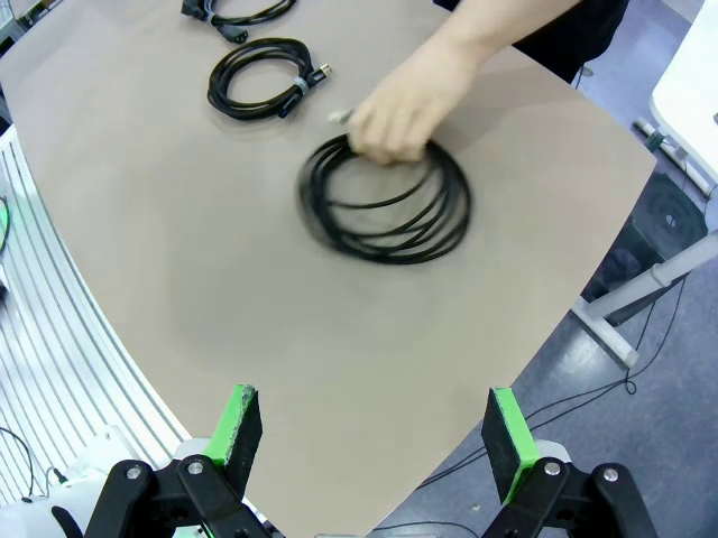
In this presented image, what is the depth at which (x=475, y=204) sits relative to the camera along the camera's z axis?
39.5cm

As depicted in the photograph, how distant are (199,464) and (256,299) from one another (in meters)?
0.293

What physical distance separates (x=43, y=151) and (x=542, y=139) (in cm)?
69.6

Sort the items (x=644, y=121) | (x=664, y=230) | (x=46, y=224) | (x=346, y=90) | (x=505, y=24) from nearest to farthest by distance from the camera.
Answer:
(x=505, y=24) < (x=346, y=90) < (x=46, y=224) < (x=664, y=230) < (x=644, y=121)

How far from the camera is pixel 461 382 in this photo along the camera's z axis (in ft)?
1.131

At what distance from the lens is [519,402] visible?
47.07 inches

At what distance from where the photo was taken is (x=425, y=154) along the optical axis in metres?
0.414

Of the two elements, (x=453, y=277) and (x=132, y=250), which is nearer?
(x=453, y=277)

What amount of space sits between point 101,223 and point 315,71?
1.036ft

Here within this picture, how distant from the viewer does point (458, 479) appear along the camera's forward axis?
1140 mm

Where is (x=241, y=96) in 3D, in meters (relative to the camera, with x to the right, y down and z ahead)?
(-0.146, -0.224, 0.453)

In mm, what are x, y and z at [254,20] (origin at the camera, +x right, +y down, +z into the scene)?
(-153, -372, 490)

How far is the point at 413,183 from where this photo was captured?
40.4cm

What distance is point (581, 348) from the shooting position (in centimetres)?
123.1

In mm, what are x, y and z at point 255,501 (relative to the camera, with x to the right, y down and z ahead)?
(-95, 203, 320)

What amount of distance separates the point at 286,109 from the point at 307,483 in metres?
0.383

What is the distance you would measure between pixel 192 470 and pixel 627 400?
4.945ft

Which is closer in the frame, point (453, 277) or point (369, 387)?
point (369, 387)

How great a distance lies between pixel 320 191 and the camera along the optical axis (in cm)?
39.8

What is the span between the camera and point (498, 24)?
1.081 ft

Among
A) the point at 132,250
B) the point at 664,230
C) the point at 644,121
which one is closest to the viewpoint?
the point at 132,250

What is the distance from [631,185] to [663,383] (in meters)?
1.219

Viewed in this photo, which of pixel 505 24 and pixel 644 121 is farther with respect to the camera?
pixel 644 121
